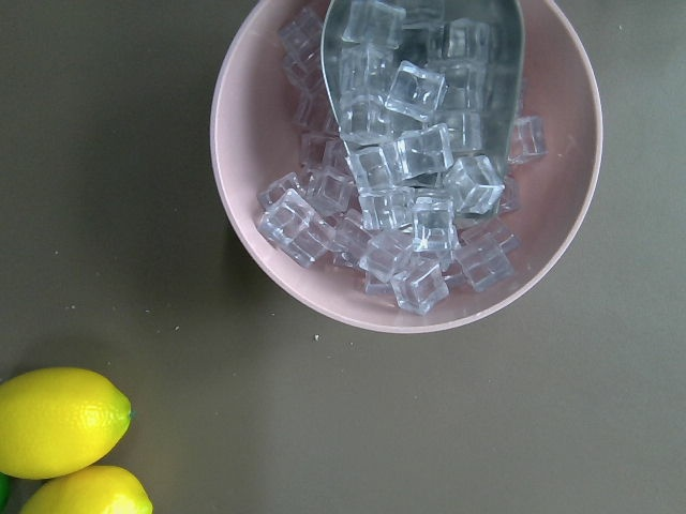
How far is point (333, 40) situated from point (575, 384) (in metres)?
0.294

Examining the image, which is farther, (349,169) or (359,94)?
(349,169)

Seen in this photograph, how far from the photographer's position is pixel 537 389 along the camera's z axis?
366 millimetres

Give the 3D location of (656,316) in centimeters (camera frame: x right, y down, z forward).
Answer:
(23.0, 4.5, 36.5)

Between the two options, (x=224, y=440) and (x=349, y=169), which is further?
(x=224, y=440)

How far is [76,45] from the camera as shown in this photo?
1.100 ft

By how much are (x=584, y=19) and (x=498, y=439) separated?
308 millimetres

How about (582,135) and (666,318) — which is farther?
(666,318)

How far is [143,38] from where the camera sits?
337 mm

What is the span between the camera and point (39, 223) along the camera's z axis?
1.127 feet

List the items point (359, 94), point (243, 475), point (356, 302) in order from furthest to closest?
point (243, 475), point (356, 302), point (359, 94)

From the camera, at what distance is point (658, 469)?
0.374 m

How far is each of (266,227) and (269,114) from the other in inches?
2.98

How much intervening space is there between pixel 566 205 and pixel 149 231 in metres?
0.269

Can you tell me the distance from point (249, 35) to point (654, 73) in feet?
0.943

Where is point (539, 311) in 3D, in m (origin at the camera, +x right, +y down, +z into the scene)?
(0.142, 0.041, 0.361)

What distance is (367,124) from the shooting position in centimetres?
26.3

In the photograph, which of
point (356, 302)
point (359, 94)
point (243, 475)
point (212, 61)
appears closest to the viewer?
point (359, 94)

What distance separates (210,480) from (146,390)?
0.267 feet

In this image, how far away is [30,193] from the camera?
34.2 centimetres

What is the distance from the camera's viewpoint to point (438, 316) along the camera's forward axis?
0.270 m

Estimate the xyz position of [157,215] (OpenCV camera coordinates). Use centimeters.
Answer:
(-13.1, -2.8, 34.6)

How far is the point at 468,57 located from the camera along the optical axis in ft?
0.841
